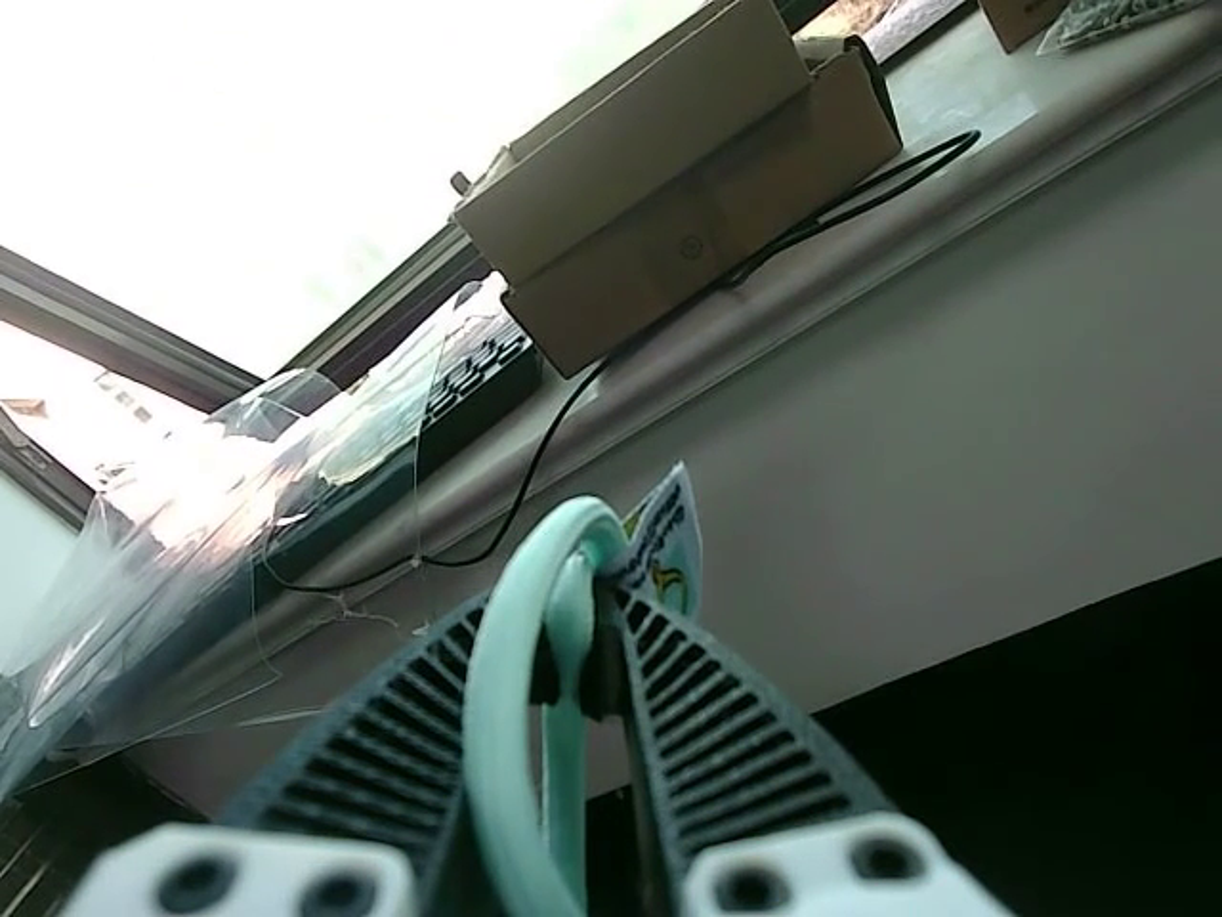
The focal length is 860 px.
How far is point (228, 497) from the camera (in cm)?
57.0
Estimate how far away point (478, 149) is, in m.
0.75
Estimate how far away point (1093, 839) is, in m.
0.39
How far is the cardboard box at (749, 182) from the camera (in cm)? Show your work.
True span ~ 18.1 cm
Endpoints: (543, 350), (880, 77)
Span in pixels = sqrt((880 - 543)**2 + (350 - 77)**2) = 434 px
Distance from the camera = focal length * true span / span in pixels = 860 * 18.1 / 434 = 35.9 cm
